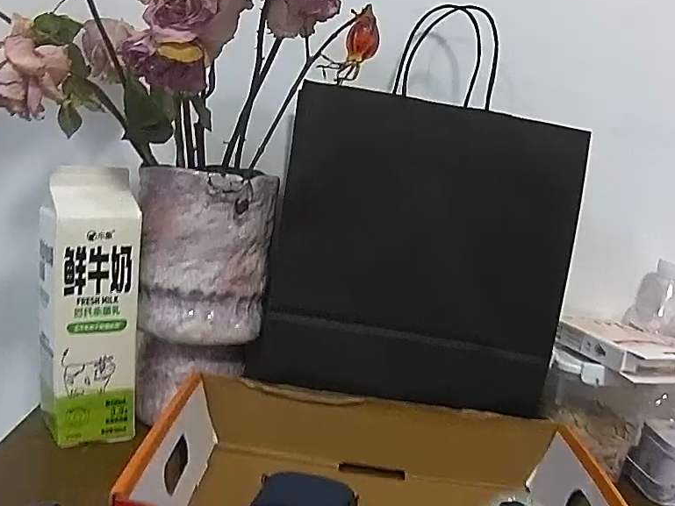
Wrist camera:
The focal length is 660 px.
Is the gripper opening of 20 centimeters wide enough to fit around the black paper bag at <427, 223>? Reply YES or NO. NO.
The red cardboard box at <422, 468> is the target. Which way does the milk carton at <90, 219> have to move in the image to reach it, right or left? Right.
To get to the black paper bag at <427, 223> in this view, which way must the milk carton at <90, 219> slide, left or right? Right.
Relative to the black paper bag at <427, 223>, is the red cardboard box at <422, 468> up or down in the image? Down.
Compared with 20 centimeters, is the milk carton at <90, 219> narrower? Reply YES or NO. YES.
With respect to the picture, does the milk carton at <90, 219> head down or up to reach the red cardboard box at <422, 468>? Down.
